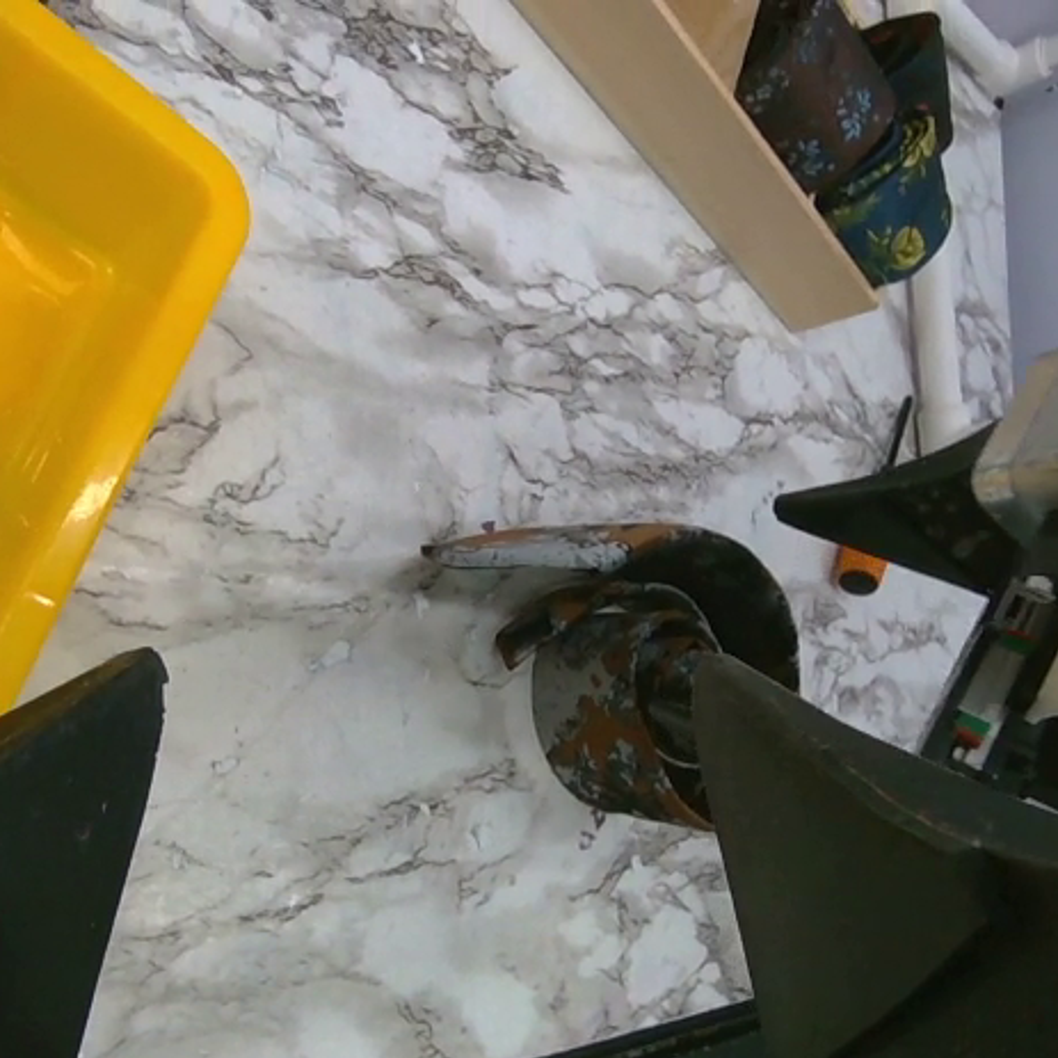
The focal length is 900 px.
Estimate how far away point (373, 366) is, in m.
0.335
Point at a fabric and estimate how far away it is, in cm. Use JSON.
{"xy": [816, 97], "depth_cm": 41.3}
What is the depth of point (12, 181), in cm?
24.7
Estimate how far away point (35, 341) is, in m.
0.255
